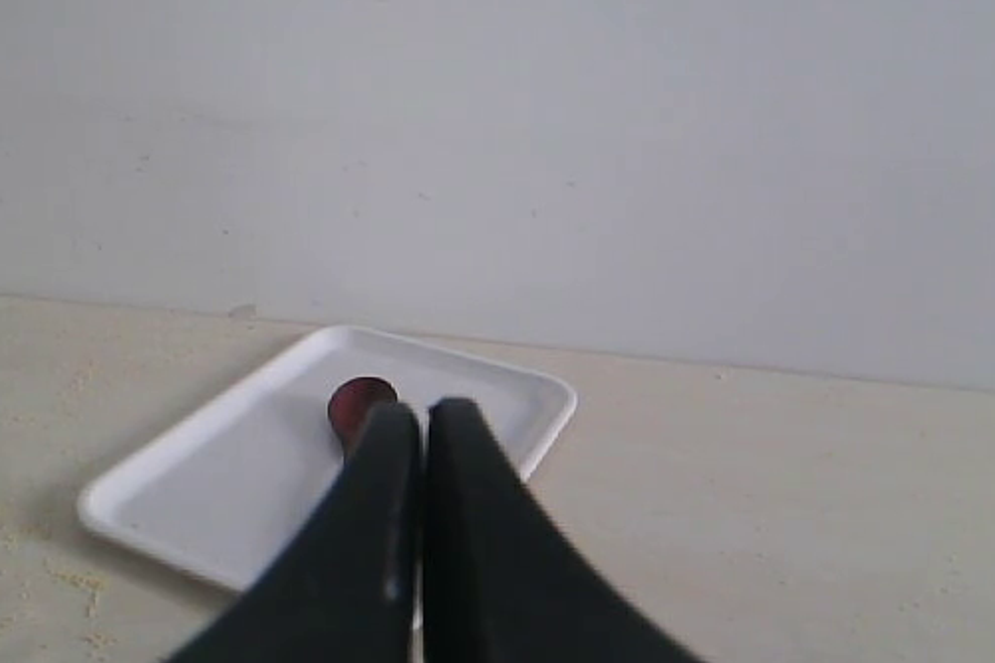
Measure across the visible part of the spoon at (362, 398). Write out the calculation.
True span: about 4.4 cm
Edge pixels: (333, 430), (381, 379)
Apparent span = sqrt((381 - 333)^2 + (430 - 379)^2) = 70 px
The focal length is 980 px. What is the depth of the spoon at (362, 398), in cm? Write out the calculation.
Depth = focal length * true span / apparent span = 980 * 4.4 / 70 = 61.6 cm
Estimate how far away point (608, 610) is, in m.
0.074
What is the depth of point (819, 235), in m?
0.649
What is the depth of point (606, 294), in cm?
68.9
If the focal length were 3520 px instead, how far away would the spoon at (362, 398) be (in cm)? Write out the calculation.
Depth = focal length * true span / apparent span = 3520 * 4.4 / 70 = 221.3 cm
